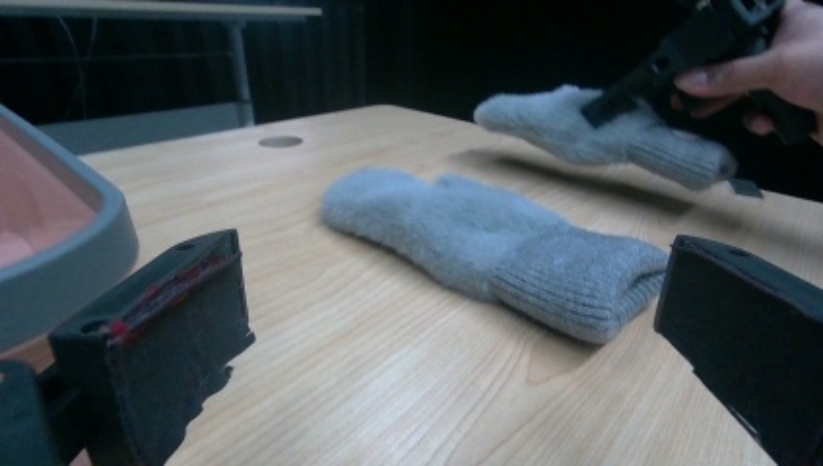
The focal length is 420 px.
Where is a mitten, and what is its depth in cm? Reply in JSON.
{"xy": [540, 119], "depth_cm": 38.0}
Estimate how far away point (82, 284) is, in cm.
9.4
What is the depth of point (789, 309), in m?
0.063
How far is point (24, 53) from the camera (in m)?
1.381
